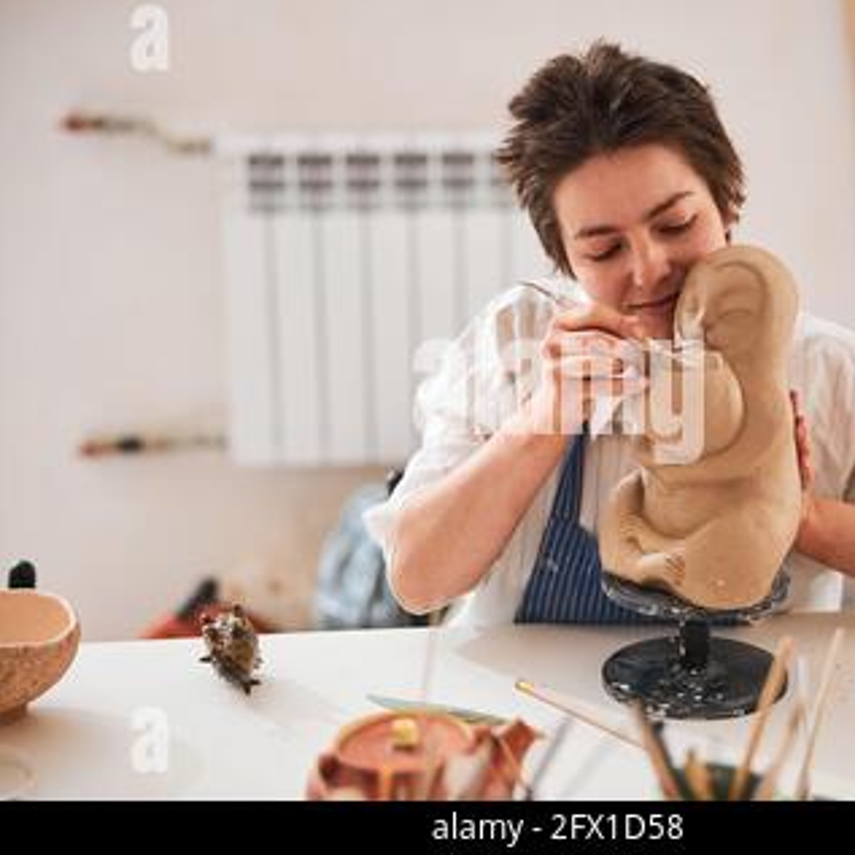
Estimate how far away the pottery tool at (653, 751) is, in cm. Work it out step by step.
Edge pixels: (638, 702), (672, 800)
Real size parallel to the image plane ≈ 6.5 cm
Apparent size = √((672 - 638)² + (800 - 702)²) = 104 px
Focal length ≈ 1250 px
Depth = focal length × real size / apparent size = 1250 × 6.5 / 104 = 78.1 cm
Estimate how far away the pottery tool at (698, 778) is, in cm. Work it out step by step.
Edge pixels: (691, 751), (704, 800)
Real size parallel to the image plane ≈ 3.2 cm
Apparent size = √((704 - 691)² + (800 - 751)²) = 51 px
Depth = focal length × real size / apparent size = 1250 × 3.2 / 51 = 78.4 cm
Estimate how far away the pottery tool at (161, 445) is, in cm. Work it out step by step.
Edge pixels: (77, 449), (224, 436)
Real size parallel to the image plane ≈ 26.8 cm
Apparent size = √((224 - 77)² + (449 - 436)²) = 148 px
Depth = focal length × real size / apparent size = 1250 × 26.8 / 148 = 226.4 cm
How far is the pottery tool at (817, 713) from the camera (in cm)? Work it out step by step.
Edge pixels: (836, 630), (800, 799)
Real size parallel to the image plane ≈ 11.1 cm
Apparent size = √((836 - 800)² + (799 - 630)²) = 173 px
Depth = focal length × real size / apparent size = 1250 × 11.1 / 173 = 80.2 cm
